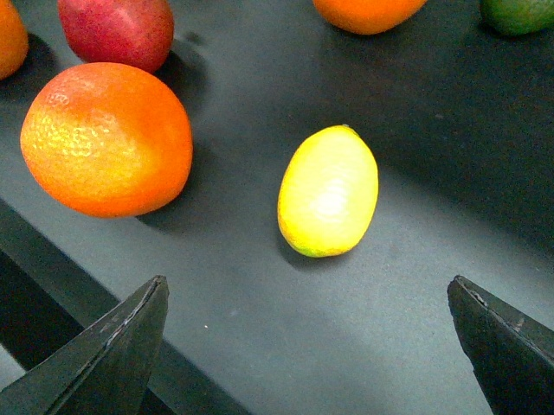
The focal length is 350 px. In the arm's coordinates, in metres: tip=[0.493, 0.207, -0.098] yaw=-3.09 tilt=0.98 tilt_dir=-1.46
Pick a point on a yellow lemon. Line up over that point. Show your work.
Yellow lemon: at (328, 193)
Going straight down, the gripper lands at: (304, 335)
Error right in the picture ~ 0.014 m
Error up in the picture ~ 0.063 m
Picture right, in the arm's axes = (cos(yaw), sin(yaw)) = (cos(-3.09), sin(-3.09)) = (-0.999, -0.052)
Picture up, in the arm's axes = (-sin(yaw), cos(yaw)) = (0.052, -0.999)
Move = error right * picture right + error up * picture up = 0.014 * (-0.999, -0.052) + 0.063 * (0.052, -0.999) = (-0.011, -0.064) m
Goal = tip + move = (0.493, 0.207) + (-0.011, -0.064) = (0.482, 0.143) m
Length of the move = sqrt((-0.011)**2 + (-0.064)**2) = 0.065 m
Lined up already (within 0.02 m)? 0.065 >= 0.02, so no
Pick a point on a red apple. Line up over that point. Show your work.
Red apple: at (117, 29)
Going straight down, the gripper lands at: (304, 335)
Error right in the picture ~ -0.122 m
Error up in the picture ~ 0.188 m
Picture right, in the arm's axes = (cos(yaw), sin(yaw)) = (cos(-3.09), sin(-3.09)) = (-0.999, -0.052)
Picture up, in the arm's axes = (-sin(yaw), cos(yaw)) = (0.052, -0.999)
Move = error right * picture right + error up * picture up = -0.122 * (-0.999, -0.052) + 0.188 * (0.052, -0.999) = (0.132, -0.181) m
Goal = tip + move = (0.493, 0.207) + (0.132, -0.181) = (0.625, 0.026) m
Length of the move = sqrt(0.132**2 + (-0.181)**2) = 0.224 m
Lined up already (within 0.02 m)? 0.224 >= 0.02, so no
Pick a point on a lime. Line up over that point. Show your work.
Lime: at (519, 13)
Going straight down, the gripper lands at: (304, 335)
Error right in the picture ~ 0.151 m
Error up in the picture ~ 0.201 m
Picture right, in the arm's axes = (cos(yaw), sin(yaw)) = (cos(-3.09), sin(-3.09)) = (-0.999, -0.052)
Picture up, in the arm's axes = (-sin(yaw), cos(yaw)) = (0.052, -0.999)
Move = error right * picture right + error up * picture up = 0.151 * (-0.999, -0.052) + 0.201 * (0.052, -0.999) = (-0.140, -0.209) m
Goal = tip + move = (0.493, 0.207) + (-0.140, -0.209) = (0.353, -0.002) m
Length of the move = sqrt((-0.140)**2 + (-0.209)**2) = 0.252 m
Lined up already (within 0.02 m)? 0.252 >= 0.02, so no
